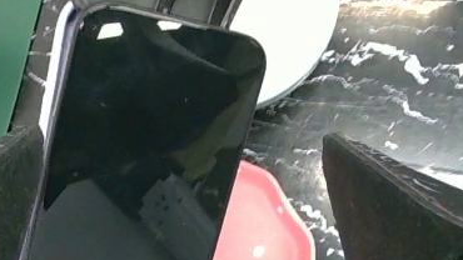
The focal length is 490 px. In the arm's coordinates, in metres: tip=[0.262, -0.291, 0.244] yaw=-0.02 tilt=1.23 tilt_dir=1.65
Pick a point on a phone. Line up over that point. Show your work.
Phone: pixel (143, 176)
Spot straight below the gripper: (201, 159)
Offset right in the image: about -0.019 m
Offset up in the image: about -0.006 m
Image right, in the arm's axes = (cos(yaw), sin(yaw)) = (cos(-0.02), sin(-0.02)) = (1.000, -0.020)
Image up, in the arm's axes = (-sin(yaw), cos(yaw)) = (0.020, 1.000)
Move = offset right * image right + offset up * image up = -0.019 * (1.000, -0.020) + (-0.006) * (0.020, 1.000) = (-0.019, -0.006) m
New position = tip + move = (0.262, -0.291) + (-0.019, -0.006) = (0.243, -0.297) m
Length of the move = sqrt((-0.019)^2 + (-0.006)^2) = 0.01992 m
Already lined up (within 0.02 m)? 0.01992 < 0.02, so yes
